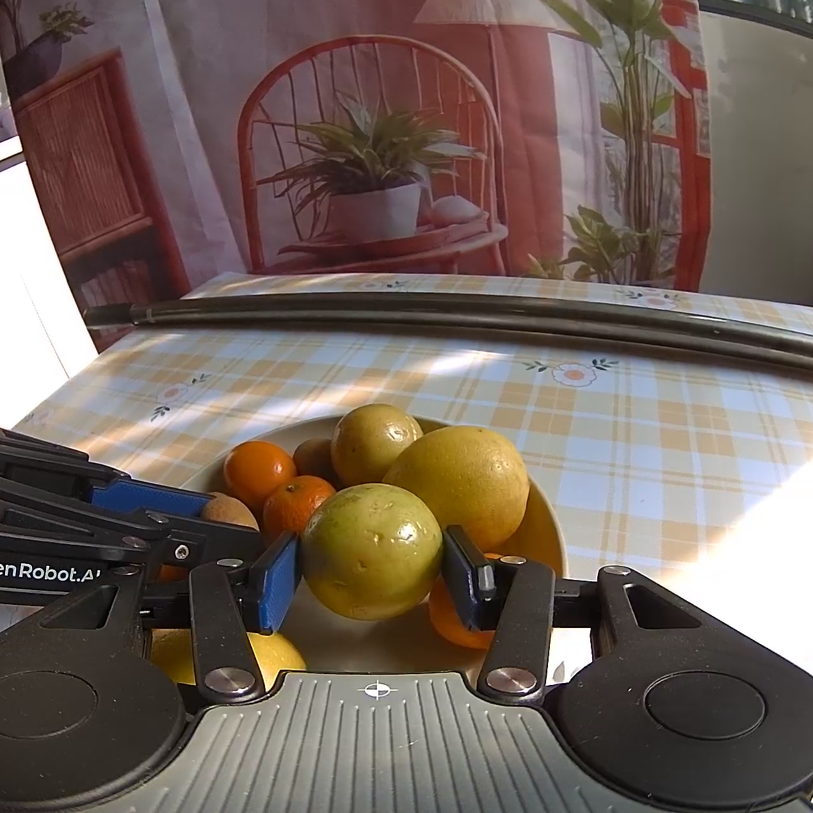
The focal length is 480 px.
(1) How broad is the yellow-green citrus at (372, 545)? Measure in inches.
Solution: 1.5 in.
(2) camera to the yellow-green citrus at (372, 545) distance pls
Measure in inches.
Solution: 4.8 in.
